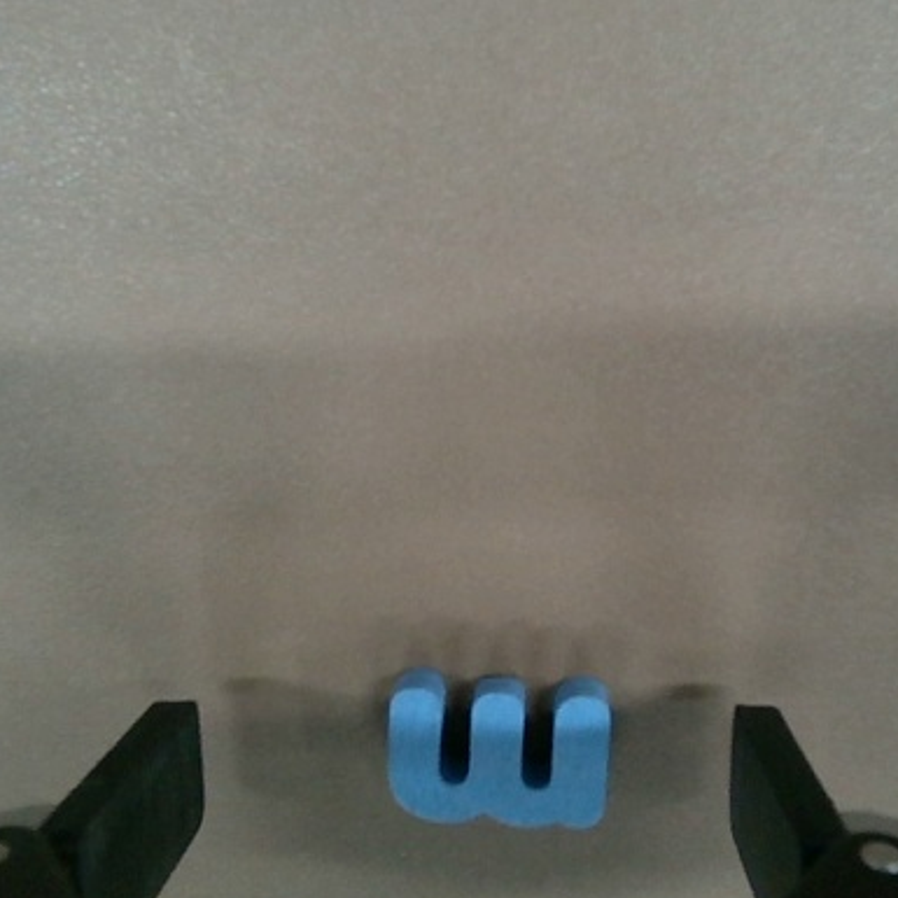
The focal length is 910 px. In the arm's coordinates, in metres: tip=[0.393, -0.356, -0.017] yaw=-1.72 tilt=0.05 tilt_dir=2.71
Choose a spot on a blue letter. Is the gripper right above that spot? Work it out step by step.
Blue letter: at (497, 752)
Where the gripper would land: (466, 757)
Offset right in the picture ≈ 0.007 m
Offset up in the picture ≈ 0.010 m
Picture right, in the arm's axes = (cos(yaw), sin(yaw)) = (cos(-1.72), sin(-1.72)) = (-0.149, -0.989)
Picture up, in the arm's axes = (-sin(yaw), cos(yaw)) = (0.989, -0.149)
Move = offset right × picture right + offset up × picture up = 0.007 × (-0.149, -0.989) + 0.010 × (0.989, -0.149) = (0.009, -0.008) m
New position = tip + move = (0.393, -0.356) + (0.009, -0.008) = (0.402, -0.364) m
Length of the move = √(0.009² + (-0.008)²) = 0.012 m
Lined up (within 0.02 m)? 0.012 < 0.02, so yes
